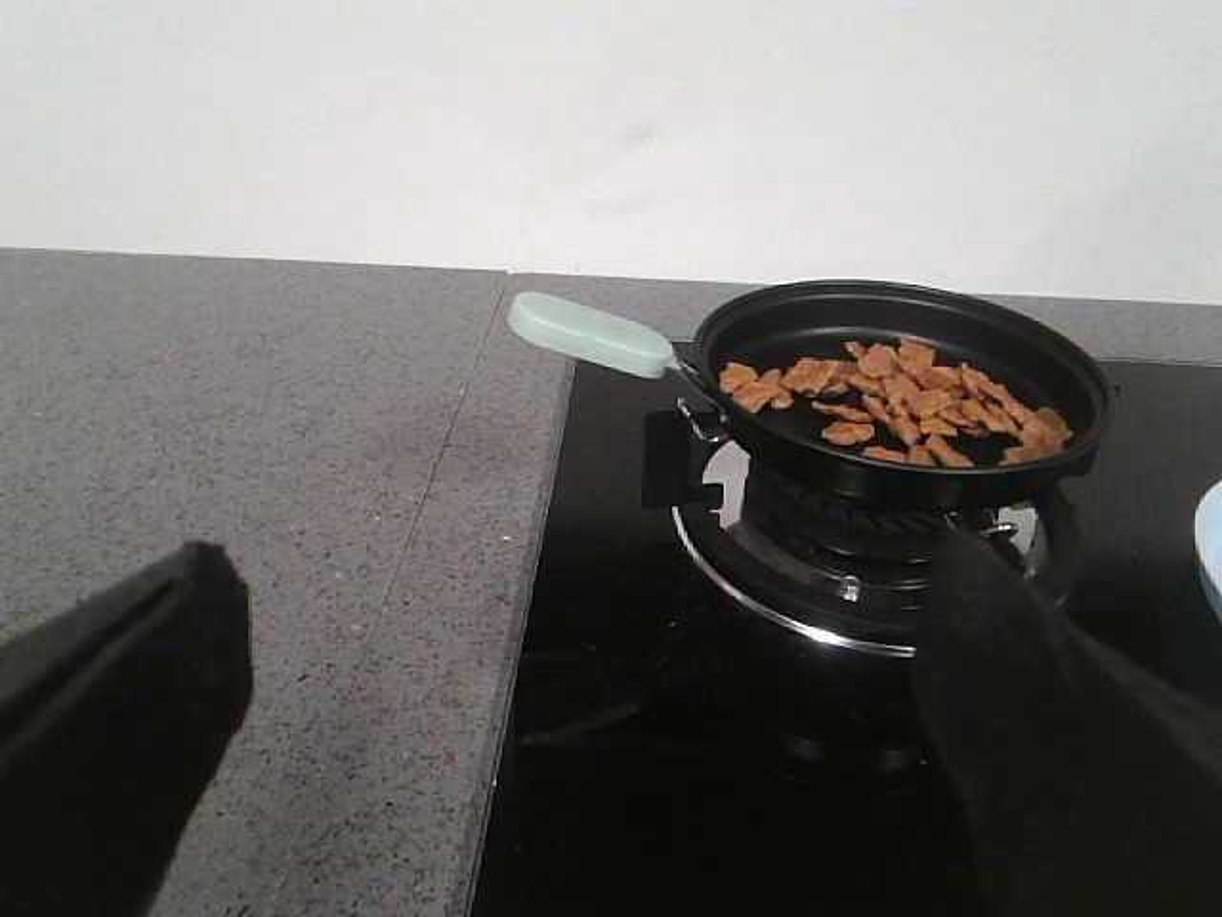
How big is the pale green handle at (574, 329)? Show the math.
Physical span ≈ 6.6 cm
Opposite edges: (509, 309), (673, 361)
Apparent span = √((673 − 509)² + (361 − 309)²) = 172 px
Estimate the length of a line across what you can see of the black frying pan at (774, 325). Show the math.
Physical span ≈ 21.0 cm
Opposite edges: (540, 345), (1105, 426)
Apparent span = √((1105 − 540)² + (426 − 345)²) = 571 px
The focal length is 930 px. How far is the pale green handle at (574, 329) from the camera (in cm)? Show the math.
Depth = focal length × physical span / apparent span = 930 × 6.6 / 172 = 35.7 cm
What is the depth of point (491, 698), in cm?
35.0
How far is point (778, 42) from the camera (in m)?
0.584
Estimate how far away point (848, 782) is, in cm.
31.9
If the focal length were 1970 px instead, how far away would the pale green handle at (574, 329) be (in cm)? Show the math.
Depth = focal length × physical span / apparent span = 1970 × 6.6 / 172 = 75.6 cm
